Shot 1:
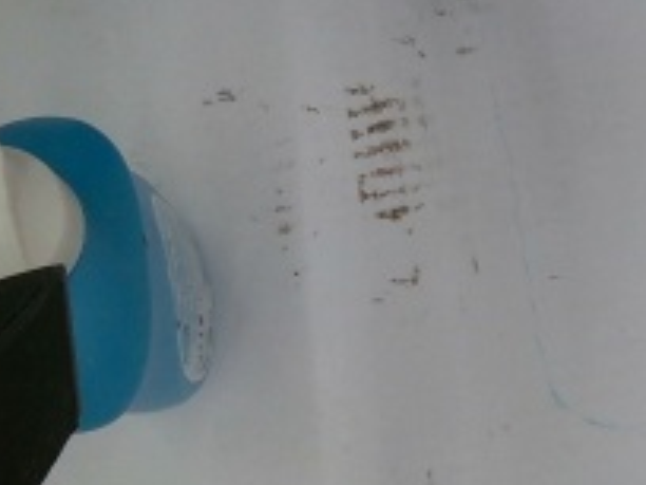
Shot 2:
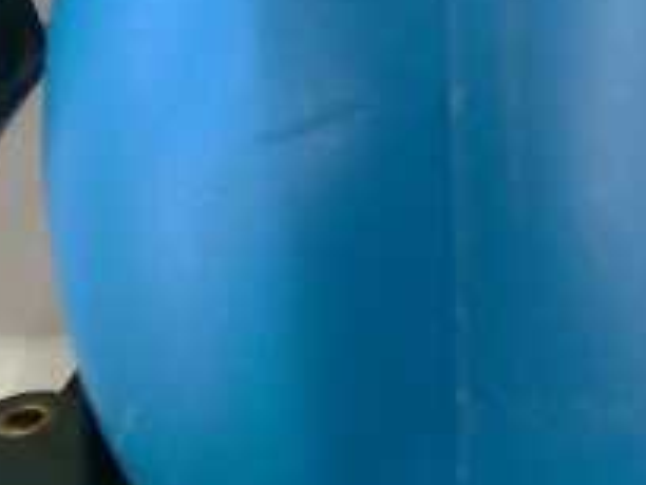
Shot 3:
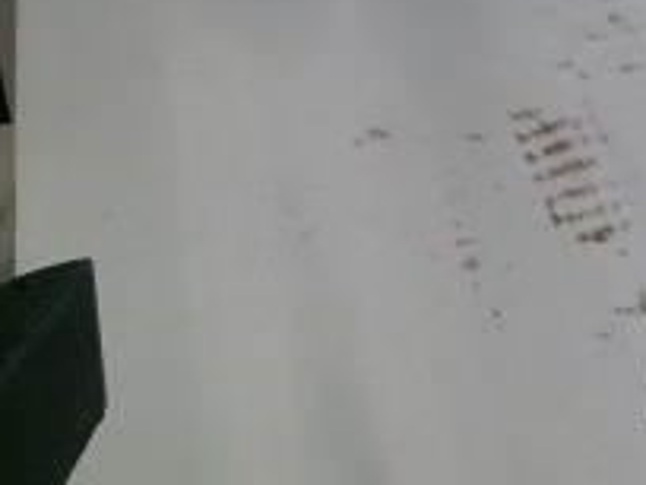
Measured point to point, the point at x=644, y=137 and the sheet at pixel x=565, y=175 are 4.2 centimetres apart.
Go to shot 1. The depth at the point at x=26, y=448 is 8.0 centimetres.
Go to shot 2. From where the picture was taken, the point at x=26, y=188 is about 123.0 centimetres away.
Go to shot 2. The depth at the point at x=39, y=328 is 103.0 centimetres.
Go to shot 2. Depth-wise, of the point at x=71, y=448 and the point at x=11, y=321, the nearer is the point at x=71, y=448.
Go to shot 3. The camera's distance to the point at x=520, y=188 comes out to 29.2 centimetres.
